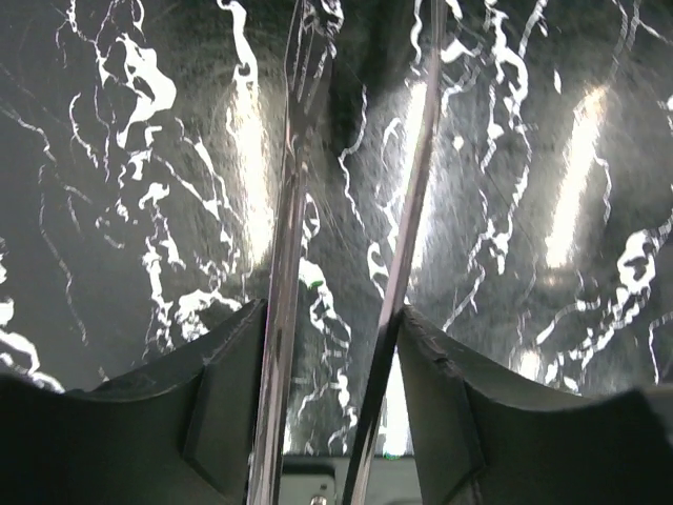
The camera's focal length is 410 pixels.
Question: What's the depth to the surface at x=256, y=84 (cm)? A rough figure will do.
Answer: 22 cm

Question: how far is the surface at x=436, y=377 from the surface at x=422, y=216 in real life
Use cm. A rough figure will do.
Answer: 18 cm

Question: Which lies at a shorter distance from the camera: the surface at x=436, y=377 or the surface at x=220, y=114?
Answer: The surface at x=436, y=377

